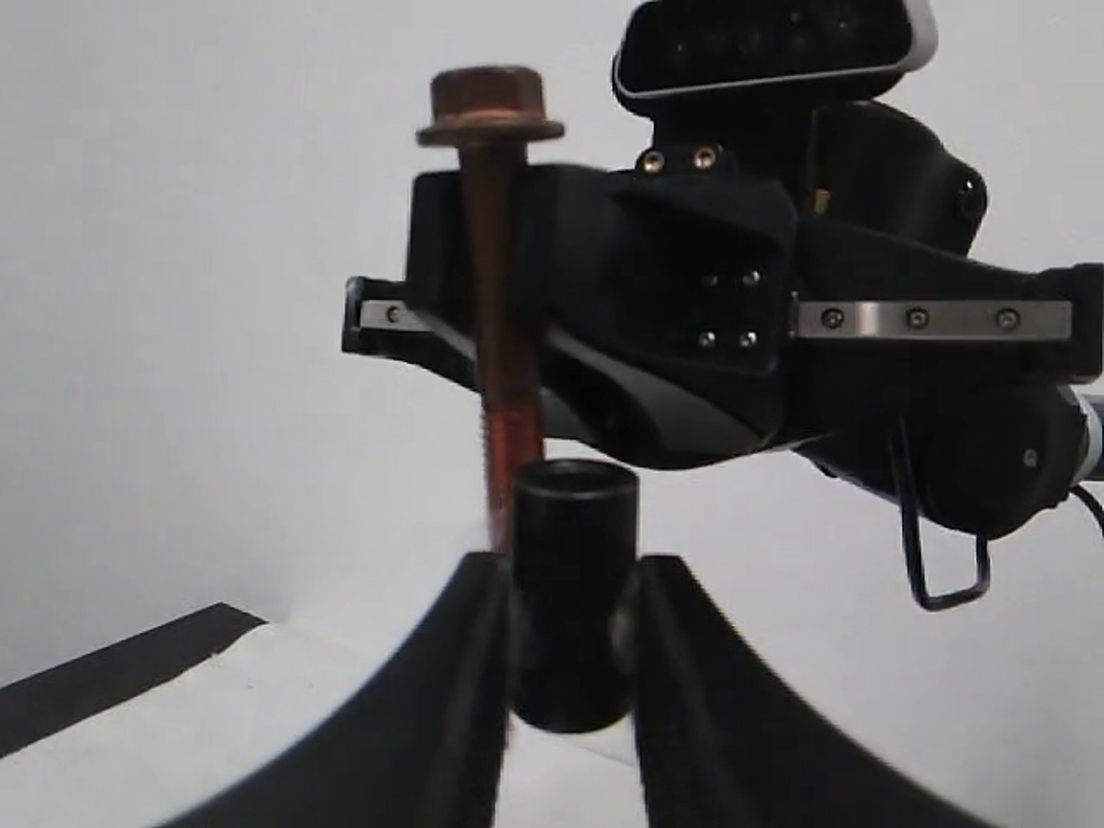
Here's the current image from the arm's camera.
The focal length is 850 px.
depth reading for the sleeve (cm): 10.4
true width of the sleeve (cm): 1.4
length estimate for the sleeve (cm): 3.4
